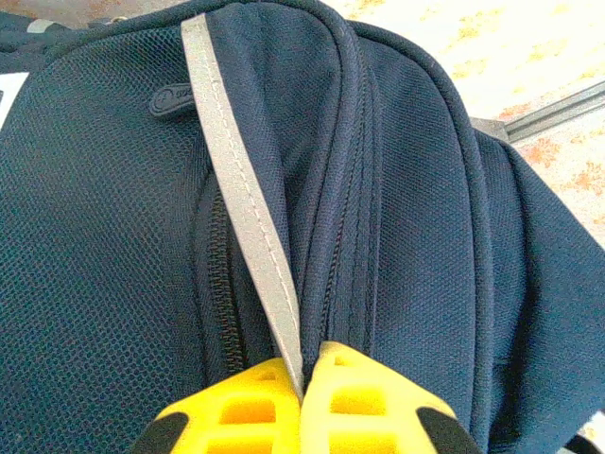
Q: So how far away from us is the surface at (x=147, y=200) in this picture? No need to be exact.
A: Depth: 11 centimeters.
Q: Quick check: how far is the surface at (x=130, y=355) from the surface at (x=416, y=244)? No need to be exact.
A: ~9 centimeters
Q: please estimate depth for the backpack at (x=95, y=237)
No need to be exact.
A: The camera is 11 centimeters from the backpack at (x=95, y=237).
